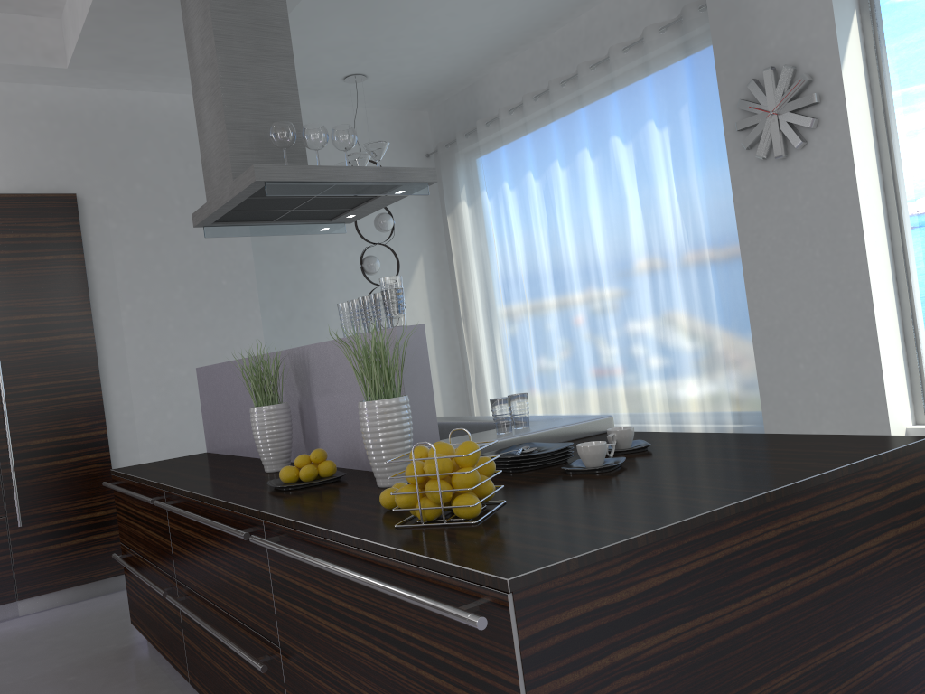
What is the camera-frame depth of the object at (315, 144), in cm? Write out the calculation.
Edge pixels: (315, 127), (319, 165)
Physical size across the view ~ 17.5 cm
Apparent size = sqrt((319 - 315)**2 + (165 - 127)**2) = 38 px
Focal length ~ 800 px
Distance = focal length * physical size / apparent size = 800 * 17.5 / 38 = 368.4 cm
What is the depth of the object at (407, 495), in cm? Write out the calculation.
Edge pixels: (409, 483), (409, 509)
Physical size across the view ~ 5.4 cm
Apparent size = 509 - 483 = 26 px
Distance = focal length * physical size / apparent size = 800 * 5.4 / 26 = 166.2 cm
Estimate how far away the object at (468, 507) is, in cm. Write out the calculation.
Edge pixels: (452, 505), (482, 505)
Physical size across the view ~ 6.2 cm
Apparent size = 482 - 452 = 30 px
Distance = focal length * physical size / apparent size = 800 * 6.2 / 30 = 165.3 cm
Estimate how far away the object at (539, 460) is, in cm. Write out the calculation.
Edge pixels: (495, 462), (570, 457)
Physical size across the view ~ 21.6 cm
Apparent size = sqrt((570 - 495)**2 + (462 - 457)**2) = 75 px
Distance = focal length * physical size / apparent size = 800 * 21.6 / 75 = 230.4 cm
